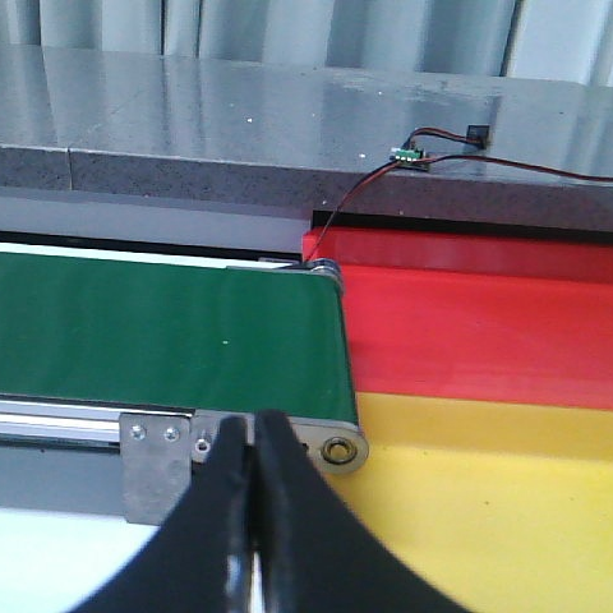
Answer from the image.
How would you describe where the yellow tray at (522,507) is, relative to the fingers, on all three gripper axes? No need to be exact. 14 centimeters right; 15 centimeters down; 18 centimeters forward
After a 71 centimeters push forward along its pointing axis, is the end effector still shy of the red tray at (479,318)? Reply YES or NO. NO
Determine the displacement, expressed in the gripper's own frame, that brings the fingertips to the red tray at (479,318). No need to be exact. 18 centimeters right; 13 centimeters down; 37 centimeters forward
